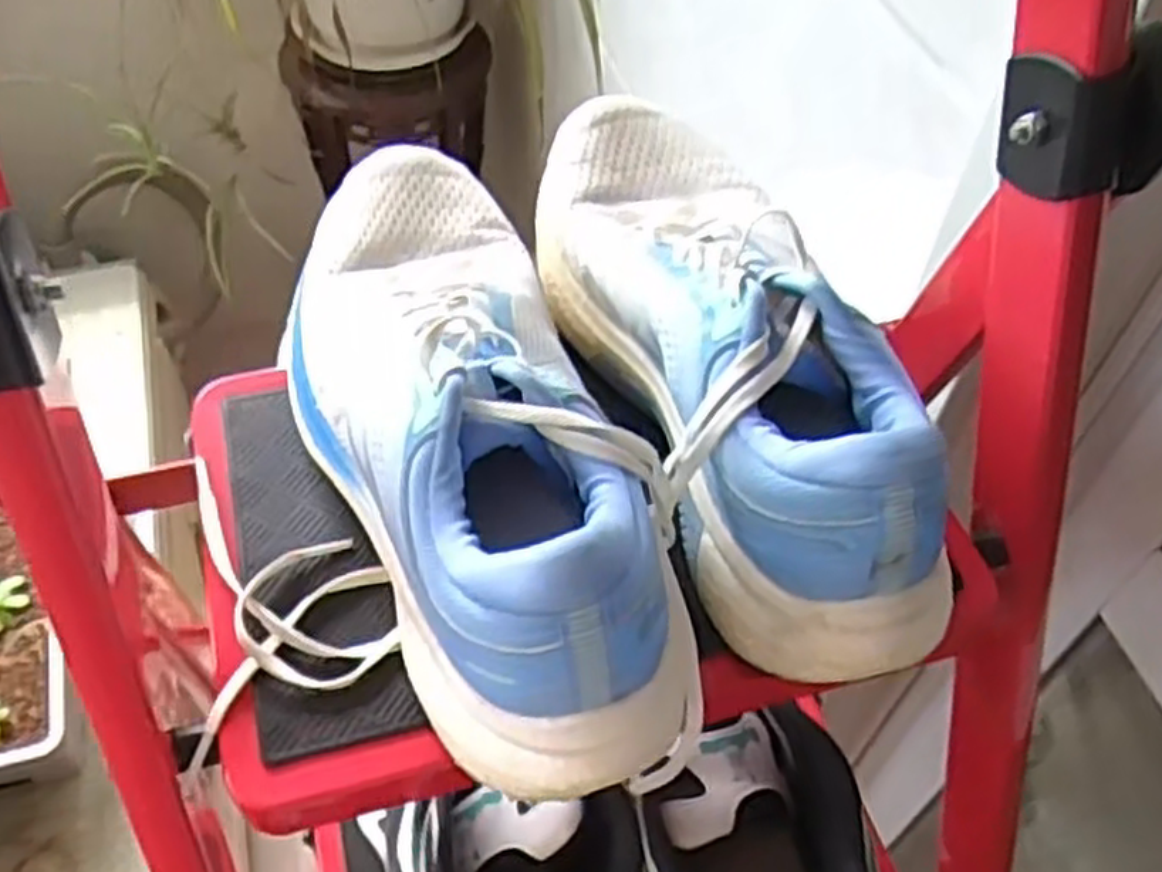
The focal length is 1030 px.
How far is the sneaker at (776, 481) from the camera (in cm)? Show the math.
Edge pixels: (600, 96), (897, 669)
Actual span parallel to the image plane ≈ 25.2 cm
Span in pixels = √((897 − 600)² + (669 − 96)²) = 645 px
Distance = focal length × actual span ÷ span in pixels = 1030 × 25.2 ÷ 645 = 40.2 cm
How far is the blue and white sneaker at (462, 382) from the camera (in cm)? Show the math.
Edge pixels: (359, 163), (635, 781)
Actual span parallel to the image plane ≈ 24.0 cm
Span in pixels = √((635 − 359)² + (781 − 163)²) = 677 px
Distance = focal length × actual span ÷ span in pixels = 1030 × 24.0 ÷ 677 = 36.5 cm
